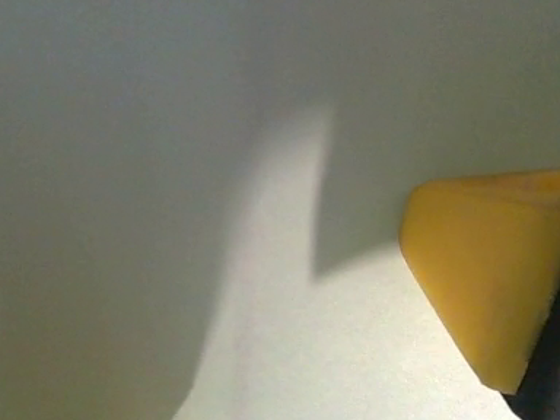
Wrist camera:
Question: So how far away from us is point (550, 395) in this picture (centimetres)?
Answer: 9.2 centimeters

Question: Determine whether point (551, 254) is positioned at a distance of less than 15 centimeters from the camera. Answer yes or no.
Answer: yes

Question: Point (276, 295) is how far from the camera (centimetres)?
Answer: 11.6 centimeters

